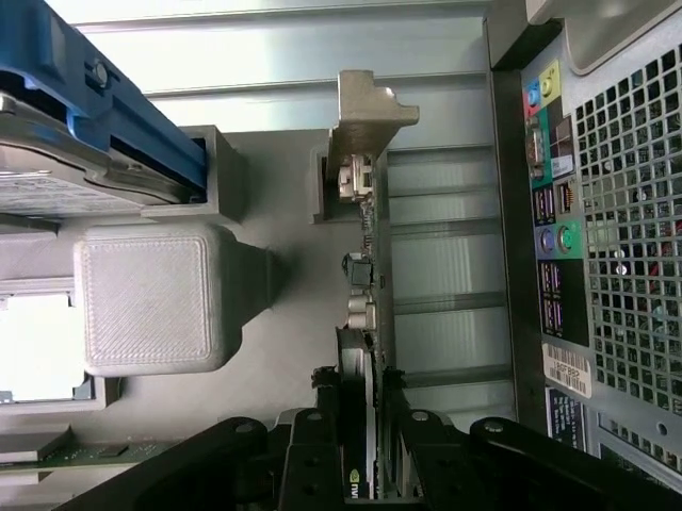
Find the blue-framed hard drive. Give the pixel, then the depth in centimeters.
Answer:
[64,128], 8.9 centimeters

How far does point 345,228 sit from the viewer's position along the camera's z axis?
0.219 meters

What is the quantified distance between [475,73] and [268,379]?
19.6 cm

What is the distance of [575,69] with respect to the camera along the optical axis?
0.548ft

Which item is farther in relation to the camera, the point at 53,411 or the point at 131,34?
the point at 131,34

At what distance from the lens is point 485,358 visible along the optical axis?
225 millimetres

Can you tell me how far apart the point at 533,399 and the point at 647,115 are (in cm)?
14.0

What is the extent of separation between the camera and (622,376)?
0.154 metres

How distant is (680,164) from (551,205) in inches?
2.76

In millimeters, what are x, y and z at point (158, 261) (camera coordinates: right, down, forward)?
(-33, 0, 77)

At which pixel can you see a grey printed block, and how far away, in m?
(145, 298), 0.077 m

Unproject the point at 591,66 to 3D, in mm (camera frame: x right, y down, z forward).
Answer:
(96, -74, 159)

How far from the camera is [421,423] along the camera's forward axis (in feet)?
0.345

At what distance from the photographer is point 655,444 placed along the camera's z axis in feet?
0.465

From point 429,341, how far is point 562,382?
65 mm

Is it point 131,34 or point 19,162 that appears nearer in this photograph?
point 19,162

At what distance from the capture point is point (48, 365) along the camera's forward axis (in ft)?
0.652

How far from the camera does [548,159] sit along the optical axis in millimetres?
191

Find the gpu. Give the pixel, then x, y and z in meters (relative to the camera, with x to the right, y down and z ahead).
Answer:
(363, 266), at (0.009, 0.002, 0.151)

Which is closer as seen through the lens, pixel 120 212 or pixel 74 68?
pixel 74 68
